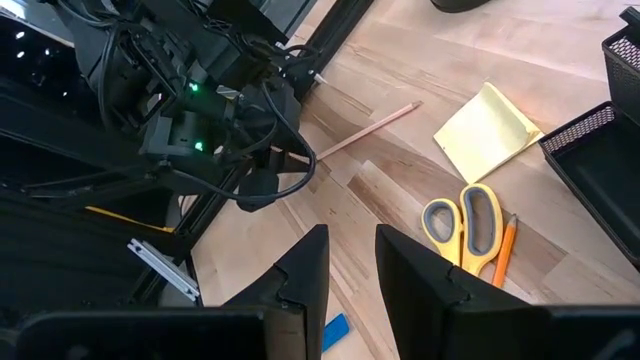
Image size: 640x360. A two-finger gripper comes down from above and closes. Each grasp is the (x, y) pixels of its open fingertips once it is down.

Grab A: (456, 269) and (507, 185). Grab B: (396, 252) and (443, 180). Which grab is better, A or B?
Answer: A

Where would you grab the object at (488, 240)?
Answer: [[444, 263], [496, 179]]

